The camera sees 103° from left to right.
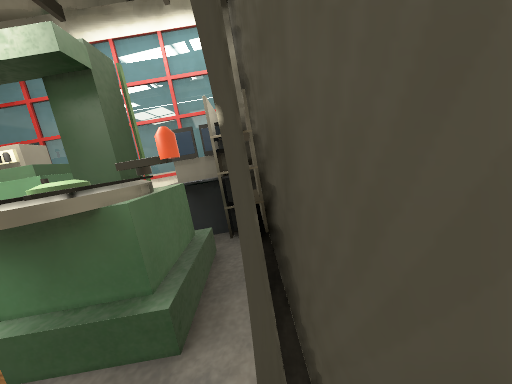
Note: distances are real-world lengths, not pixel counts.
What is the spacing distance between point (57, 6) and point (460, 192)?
619.6 cm

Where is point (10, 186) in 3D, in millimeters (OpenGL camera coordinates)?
(-3402, 76, -2811)

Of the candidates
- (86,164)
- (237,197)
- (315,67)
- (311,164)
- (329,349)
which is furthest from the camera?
(86,164)

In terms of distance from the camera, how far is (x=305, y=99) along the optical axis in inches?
14.06

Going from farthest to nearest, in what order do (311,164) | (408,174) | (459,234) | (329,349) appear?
(329,349) > (311,164) > (408,174) > (459,234)

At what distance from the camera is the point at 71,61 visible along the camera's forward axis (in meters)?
1.647

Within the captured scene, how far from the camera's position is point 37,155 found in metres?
3.114

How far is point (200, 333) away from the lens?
136.6 cm

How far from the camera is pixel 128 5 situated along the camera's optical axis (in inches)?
159.18

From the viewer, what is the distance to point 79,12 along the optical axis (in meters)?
4.029

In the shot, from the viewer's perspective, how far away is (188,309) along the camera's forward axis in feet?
4.765

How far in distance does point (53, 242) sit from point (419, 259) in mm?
1797

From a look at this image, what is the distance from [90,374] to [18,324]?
56.9 cm

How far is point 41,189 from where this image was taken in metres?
1.381

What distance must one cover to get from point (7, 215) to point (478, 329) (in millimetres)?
1630

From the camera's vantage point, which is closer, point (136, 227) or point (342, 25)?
point (342, 25)

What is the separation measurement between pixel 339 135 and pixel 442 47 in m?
0.140

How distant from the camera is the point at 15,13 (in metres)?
3.937

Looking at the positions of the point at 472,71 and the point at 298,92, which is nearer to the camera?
the point at 472,71

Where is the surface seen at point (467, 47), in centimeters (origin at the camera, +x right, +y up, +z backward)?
(10.6, 7.2, -10.2)

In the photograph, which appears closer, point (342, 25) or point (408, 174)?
point (408, 174)

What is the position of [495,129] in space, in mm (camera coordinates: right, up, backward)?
(113, 30, -96)

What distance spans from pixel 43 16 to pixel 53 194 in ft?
18.212
